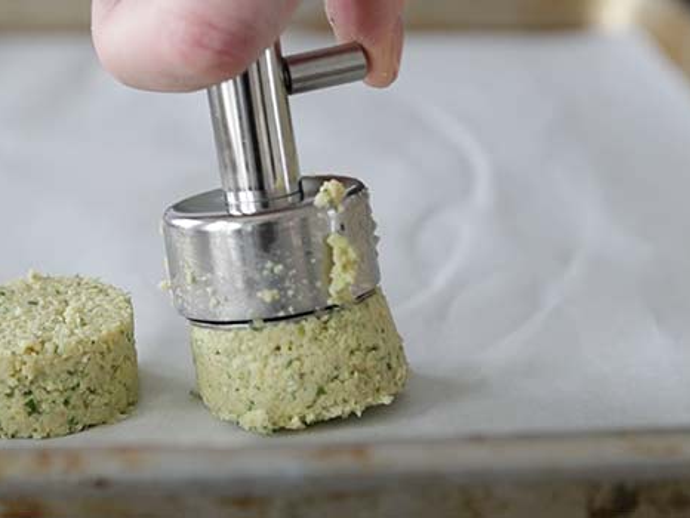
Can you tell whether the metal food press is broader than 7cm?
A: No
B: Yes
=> A
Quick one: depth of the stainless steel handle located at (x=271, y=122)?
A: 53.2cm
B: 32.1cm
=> A
